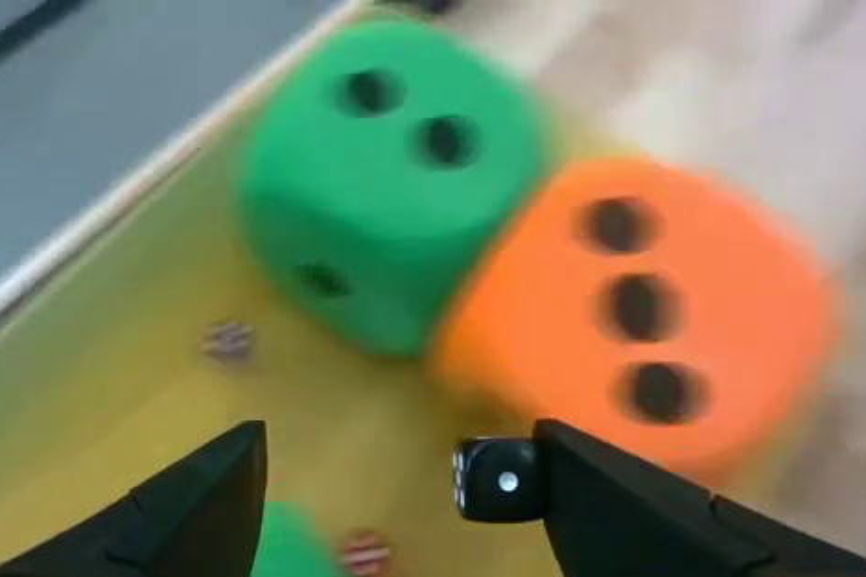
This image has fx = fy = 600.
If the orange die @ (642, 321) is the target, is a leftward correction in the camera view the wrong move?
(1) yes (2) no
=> 1
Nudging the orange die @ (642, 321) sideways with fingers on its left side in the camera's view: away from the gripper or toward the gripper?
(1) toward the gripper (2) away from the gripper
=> 2
